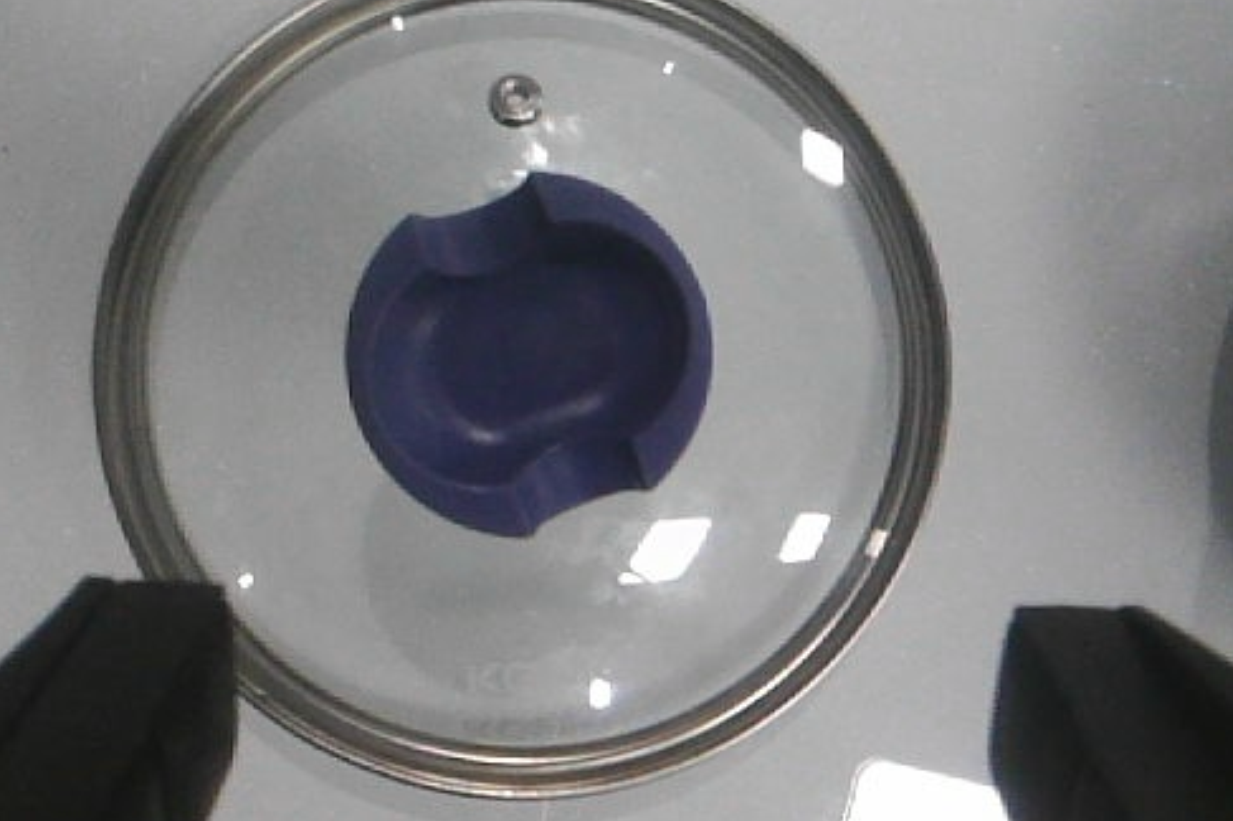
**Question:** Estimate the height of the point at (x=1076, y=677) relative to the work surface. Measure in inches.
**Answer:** 6.7 in

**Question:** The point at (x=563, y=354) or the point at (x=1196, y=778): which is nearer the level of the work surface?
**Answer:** The point at (x=563, y=354)

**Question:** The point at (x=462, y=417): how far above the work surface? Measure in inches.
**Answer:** 2.0 in

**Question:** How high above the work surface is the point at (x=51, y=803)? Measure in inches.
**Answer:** 7.2 in

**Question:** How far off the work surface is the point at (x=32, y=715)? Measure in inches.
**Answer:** 6.9 in

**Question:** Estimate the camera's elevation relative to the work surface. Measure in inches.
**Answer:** 10.4 in

